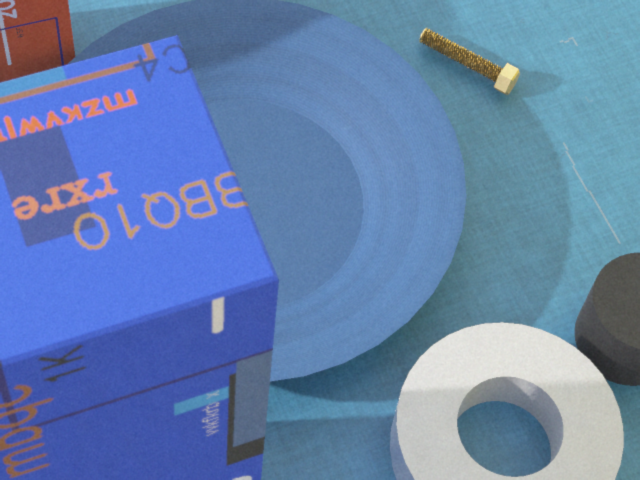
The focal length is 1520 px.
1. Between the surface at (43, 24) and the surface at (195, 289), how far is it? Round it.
10 inches
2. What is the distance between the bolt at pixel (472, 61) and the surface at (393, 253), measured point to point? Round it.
3 inches
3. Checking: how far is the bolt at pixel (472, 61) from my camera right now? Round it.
21 inches
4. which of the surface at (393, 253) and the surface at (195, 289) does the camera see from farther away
The surface at (393, 253)
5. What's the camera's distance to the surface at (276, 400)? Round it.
19 inches
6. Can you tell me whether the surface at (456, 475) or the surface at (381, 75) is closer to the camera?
The surface at (456, 475)
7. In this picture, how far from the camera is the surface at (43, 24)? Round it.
19 inches
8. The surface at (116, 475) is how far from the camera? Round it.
13 inches
